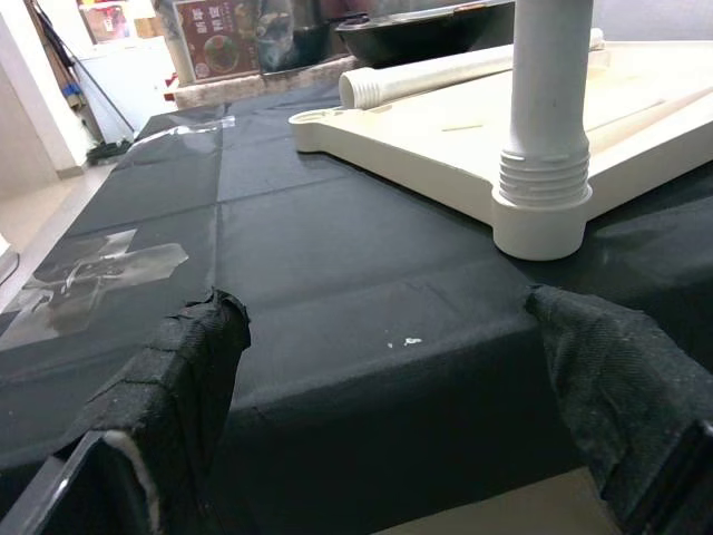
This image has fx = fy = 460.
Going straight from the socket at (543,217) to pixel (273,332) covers 15 cm.
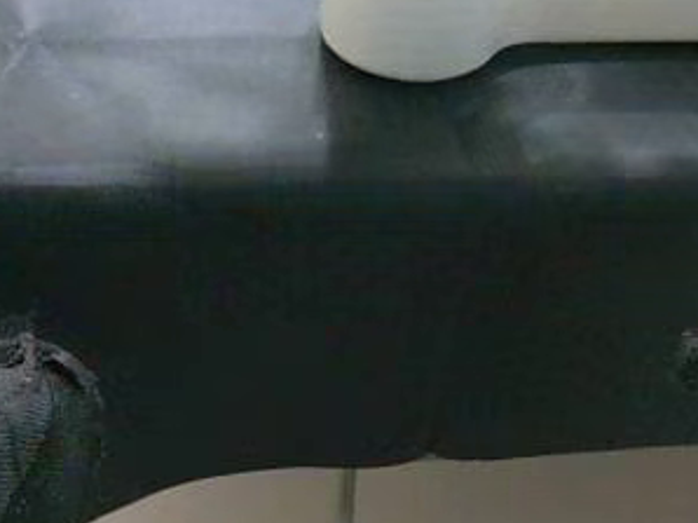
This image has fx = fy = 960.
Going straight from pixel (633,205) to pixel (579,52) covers 6 cm.
